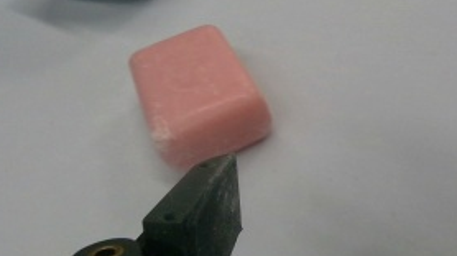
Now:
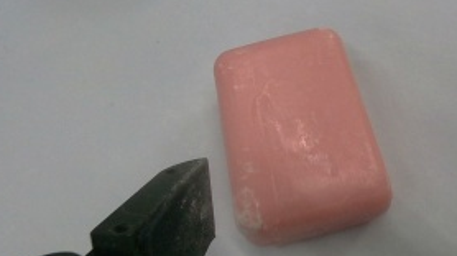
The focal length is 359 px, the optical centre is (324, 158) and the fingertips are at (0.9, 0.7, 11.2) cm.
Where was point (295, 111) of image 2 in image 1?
[190, 70]
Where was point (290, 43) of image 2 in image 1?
[183, 36]
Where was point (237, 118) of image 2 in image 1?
[147, 83]
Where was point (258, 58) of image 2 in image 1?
[160, 48]
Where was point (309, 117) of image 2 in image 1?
[200, 71]
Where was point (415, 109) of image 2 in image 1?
[288, 71]
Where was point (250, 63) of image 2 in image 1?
[154, 51]
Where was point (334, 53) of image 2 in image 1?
[216, 36]
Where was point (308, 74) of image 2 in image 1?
[197, 49]
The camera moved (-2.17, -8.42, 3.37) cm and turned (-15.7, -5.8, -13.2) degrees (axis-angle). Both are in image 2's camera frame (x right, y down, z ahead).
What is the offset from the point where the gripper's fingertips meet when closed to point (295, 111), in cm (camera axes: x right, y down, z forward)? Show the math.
In image 1: (190, 70)
Lens distortion: small
Corrected for the turn = (190, 70) rotated by (15.7, 5.8, 13.2) degrees = (253, -68)
Parallax in y = -68 − 111 = -179 px
Pixels from centre = -68 − 158 = -226 px
Depth = (focal length × move down − pixels from centre × move ahead) ÷ parallax = (359 × (-8.42) − (-226) × 3.37) ÷ (-179) = (-3022.78 − (-761.62)) ÷ (-179) = -2261.16 ÷ (-179) = 12.6 cm
Right of the camera = (x − centre x) × depth ÷ focal length = (295 − 324) × 12.6 ÷ 359 = -1.0 cm
Down from the camera = (y − centre y) × depth ÷ focal length = (111 − 158) × 12.6 ÷ 359 = -1.6 cm
Offset = (right, down, depth) − fingertips = (-1.0, -1.6, 12.6) − (0.9, 0.7, 11.2) = (-1.9, -2.3, 1.4) cm
Between the fingers? no
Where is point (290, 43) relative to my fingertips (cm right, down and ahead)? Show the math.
In image 1: (183, 36)
Lens distortion: small
Corrected for the turn = (183, 36) rotated by (15.7, 5.8, 13.2) degrees = (252, -112)
Parallax in y = -112 − 43 = -155 px
Pixels from centre = -112 − 158 = -270 px
Depth = (focal length × move down − pixels from centre × move ahead) ÷ parallax = (359 × (-8.42) − (-270) × 3.37) ÷ (-155) = (-3022.78 − (-909.9)) ÷ (-155) = -2112.88 ÷ (-155) = 13.6 cm
Right of the camera = (x − centre x) × depth ÷ focal length = (290 − 324) × 13.6 ÷ 359 = -1.3 cm
Down from the camera = (y − centre y) × depth ÷ focal length = (43 − 158) × 13.6 ÷ 359 = -4.4 cm
Offset = (right, down, depth) − fingertips = (-1.3, -4.4, 13.6) − (0.9, 0.7, 11.2) = (-2.2, -5.1, 2.4) cm
Between the fingers? no
